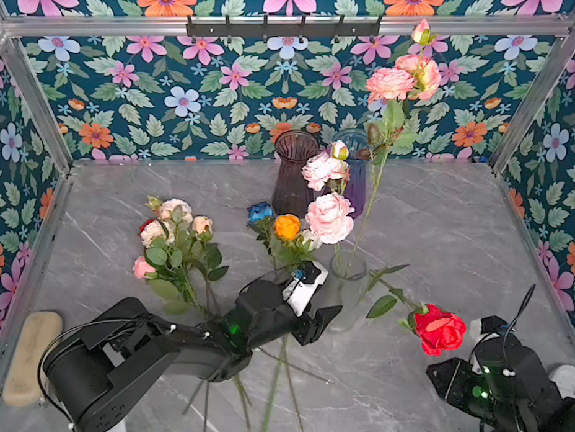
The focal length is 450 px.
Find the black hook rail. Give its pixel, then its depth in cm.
(228, 29), 93.6 cm
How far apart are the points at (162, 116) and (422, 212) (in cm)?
69.4
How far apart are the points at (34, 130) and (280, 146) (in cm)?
62.5
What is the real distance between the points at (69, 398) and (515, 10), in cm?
105.0
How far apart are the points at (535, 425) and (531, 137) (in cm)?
81.5
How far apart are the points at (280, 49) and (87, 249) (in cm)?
63.6
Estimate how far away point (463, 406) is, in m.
0.653
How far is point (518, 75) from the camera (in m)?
1.063
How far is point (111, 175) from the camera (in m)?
1.204
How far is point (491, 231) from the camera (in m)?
1.087
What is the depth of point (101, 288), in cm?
99.0
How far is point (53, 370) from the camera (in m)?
0.487
